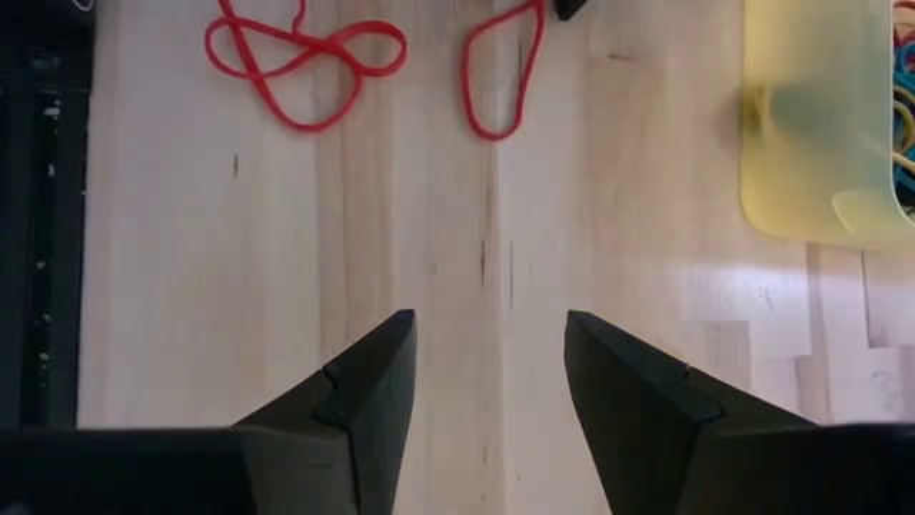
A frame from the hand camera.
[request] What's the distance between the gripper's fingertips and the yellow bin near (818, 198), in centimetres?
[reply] About 18.5 centimetres from the yellow bin near (818, 198).
